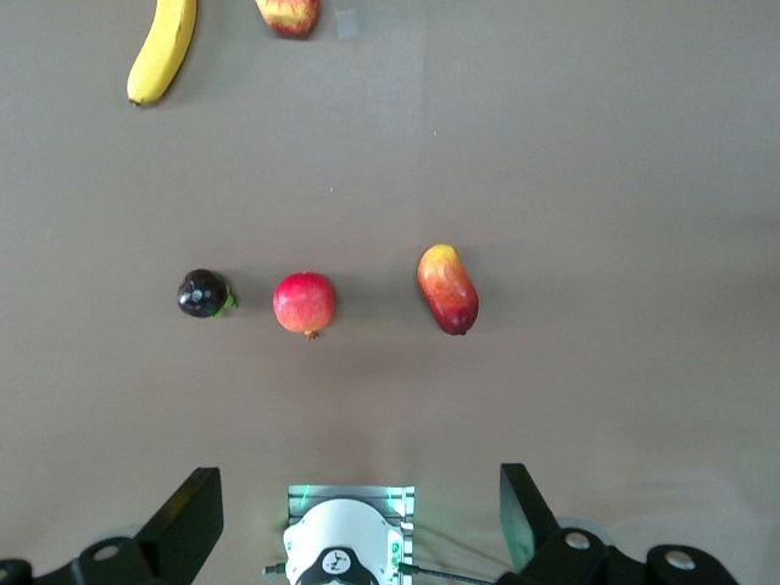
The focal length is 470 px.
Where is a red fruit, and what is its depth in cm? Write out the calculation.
Pixel: (305, 299)
Edge pixels: (290, 330), (318, 275)
Size in pixels = sqrt((318 - 290)**2 + (330 - 275)**2) = 62 px
Actual size ~ 7.8 cm
Depth = focal length * actual size / size in pixels = 470 * 7.8 / 62 = 59.1 cm
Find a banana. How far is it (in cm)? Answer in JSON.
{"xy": [159, 61], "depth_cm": 52.7}
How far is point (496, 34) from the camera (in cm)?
55.6
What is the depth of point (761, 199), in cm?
61.4
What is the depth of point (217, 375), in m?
0.67
